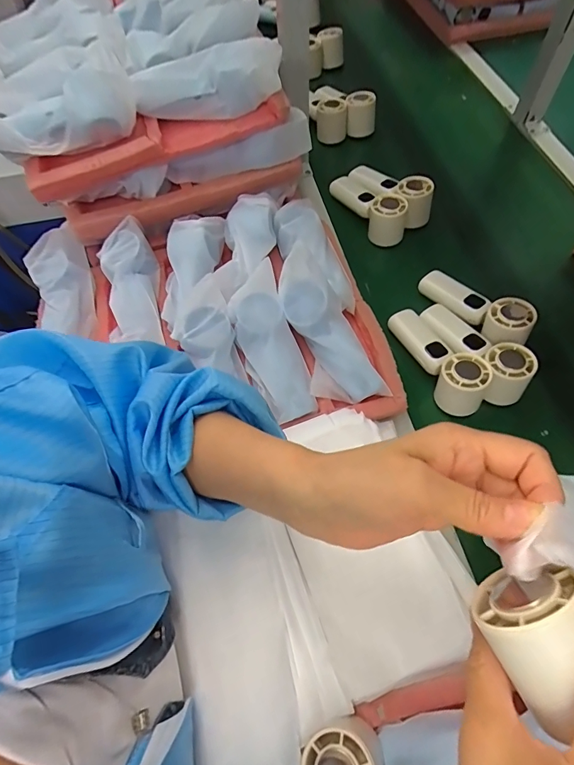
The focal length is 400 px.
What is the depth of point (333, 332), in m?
0.446
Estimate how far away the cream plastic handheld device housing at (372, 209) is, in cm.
62.7
